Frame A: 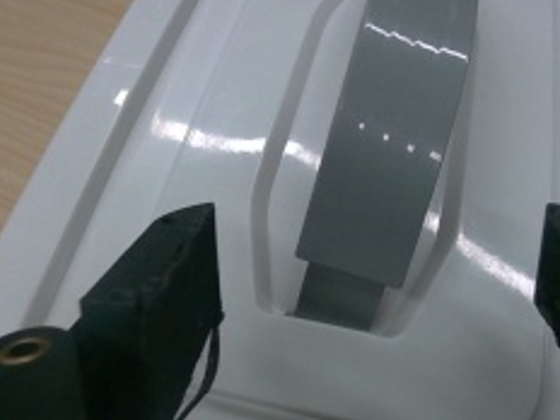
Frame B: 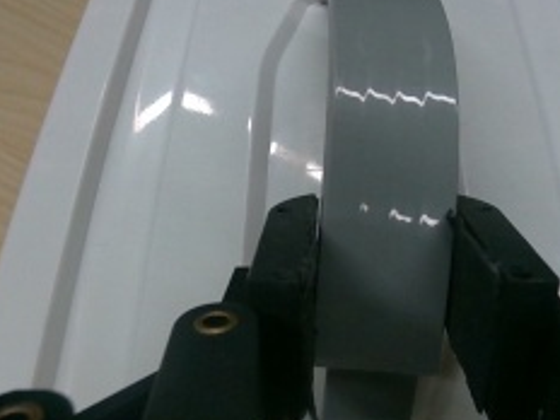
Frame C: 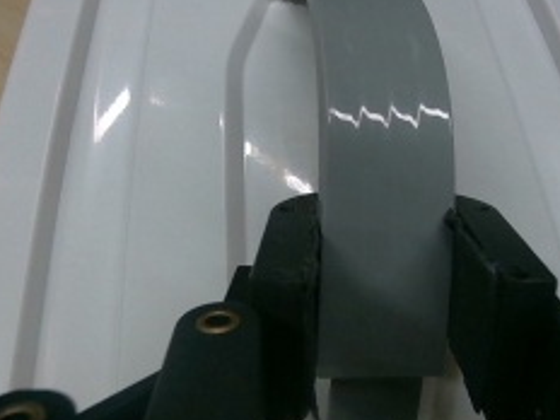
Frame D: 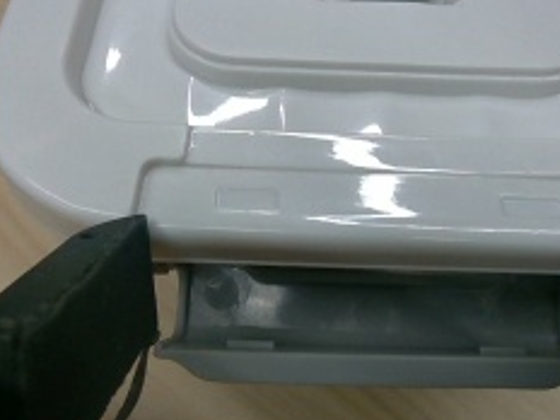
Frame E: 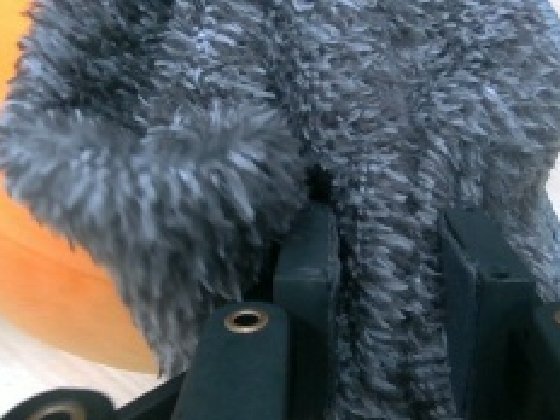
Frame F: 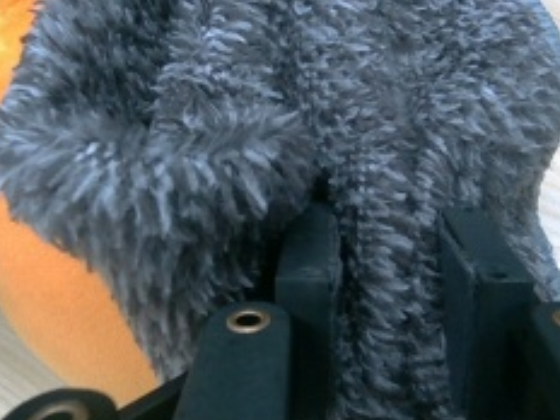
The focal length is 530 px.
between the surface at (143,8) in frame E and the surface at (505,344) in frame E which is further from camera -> the surface at (143,8) in frame E
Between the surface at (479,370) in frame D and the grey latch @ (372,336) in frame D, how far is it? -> 2.2 cm
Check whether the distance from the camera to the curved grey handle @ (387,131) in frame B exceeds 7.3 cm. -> yep
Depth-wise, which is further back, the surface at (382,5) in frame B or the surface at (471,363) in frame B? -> the surface at (382,5) in frame B
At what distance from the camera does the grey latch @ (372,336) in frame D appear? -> 10.6 cm
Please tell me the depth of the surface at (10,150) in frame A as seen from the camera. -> 32.5 cm
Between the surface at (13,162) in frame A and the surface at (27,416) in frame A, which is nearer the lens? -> the surface at (27,416) in frame A
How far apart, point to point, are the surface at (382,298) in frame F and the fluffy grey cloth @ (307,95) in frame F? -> 4.1 cm
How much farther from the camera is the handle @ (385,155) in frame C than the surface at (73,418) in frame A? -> 4.4 cm
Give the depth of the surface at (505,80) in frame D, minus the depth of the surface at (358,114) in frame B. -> 2.5 cm
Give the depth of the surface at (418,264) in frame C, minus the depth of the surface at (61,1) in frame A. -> -29.0 cm
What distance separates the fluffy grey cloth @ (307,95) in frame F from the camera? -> 10.1 cm
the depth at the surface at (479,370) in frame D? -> 9.6 cm
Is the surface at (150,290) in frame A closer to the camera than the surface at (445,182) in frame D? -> yep
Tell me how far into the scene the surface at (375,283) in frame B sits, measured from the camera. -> 9.6 cm
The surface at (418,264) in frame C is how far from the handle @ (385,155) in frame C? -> 2.2 cm
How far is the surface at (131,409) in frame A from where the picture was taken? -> 7.2 cm
